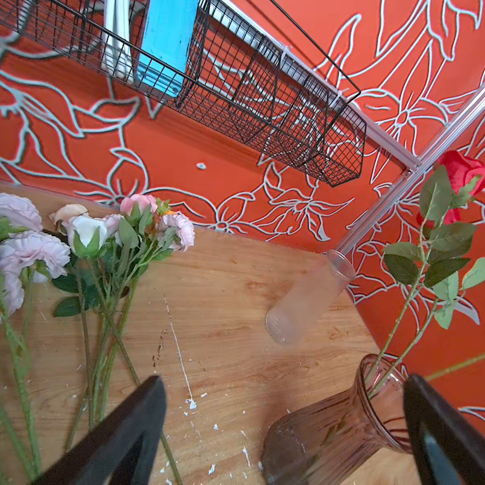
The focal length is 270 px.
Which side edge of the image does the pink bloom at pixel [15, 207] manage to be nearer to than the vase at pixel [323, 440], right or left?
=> left
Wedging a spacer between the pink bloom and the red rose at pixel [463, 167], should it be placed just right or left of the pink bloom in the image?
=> right
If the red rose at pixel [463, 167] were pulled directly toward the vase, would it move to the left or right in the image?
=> left
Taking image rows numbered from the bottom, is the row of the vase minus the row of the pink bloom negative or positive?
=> negative
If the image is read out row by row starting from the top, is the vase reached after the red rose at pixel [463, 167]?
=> yes
